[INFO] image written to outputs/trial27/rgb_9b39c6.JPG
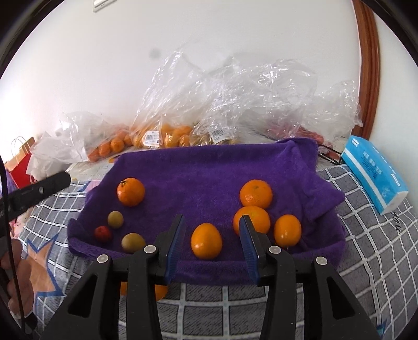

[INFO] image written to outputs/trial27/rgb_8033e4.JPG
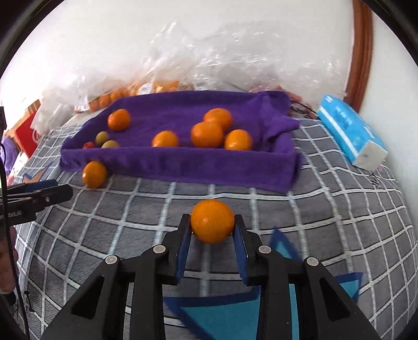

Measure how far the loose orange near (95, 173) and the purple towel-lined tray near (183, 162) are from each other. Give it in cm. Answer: 11
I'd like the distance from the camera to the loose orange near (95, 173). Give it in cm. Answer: 15
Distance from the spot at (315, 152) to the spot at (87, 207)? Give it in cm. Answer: 31
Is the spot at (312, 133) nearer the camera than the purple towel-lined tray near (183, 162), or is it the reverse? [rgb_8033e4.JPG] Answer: purple towel-lined tray near (183, 162)
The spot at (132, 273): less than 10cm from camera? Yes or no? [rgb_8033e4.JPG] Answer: Yes.
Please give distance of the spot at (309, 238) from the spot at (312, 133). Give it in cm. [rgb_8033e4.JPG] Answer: 20
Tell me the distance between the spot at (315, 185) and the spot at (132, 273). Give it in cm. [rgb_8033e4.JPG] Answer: 18
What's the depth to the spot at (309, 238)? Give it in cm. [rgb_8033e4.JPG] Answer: 12
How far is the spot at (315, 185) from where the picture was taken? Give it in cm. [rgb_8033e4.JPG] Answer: 15
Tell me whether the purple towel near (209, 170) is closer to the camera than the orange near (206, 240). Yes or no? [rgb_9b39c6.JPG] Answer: No.
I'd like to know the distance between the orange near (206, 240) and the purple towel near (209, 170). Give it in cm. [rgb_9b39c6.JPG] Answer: 15
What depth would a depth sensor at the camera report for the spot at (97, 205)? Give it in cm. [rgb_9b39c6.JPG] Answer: 19
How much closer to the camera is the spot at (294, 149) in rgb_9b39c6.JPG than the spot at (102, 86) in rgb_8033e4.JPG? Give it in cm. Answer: 8
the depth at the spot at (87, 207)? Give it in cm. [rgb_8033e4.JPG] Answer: 14
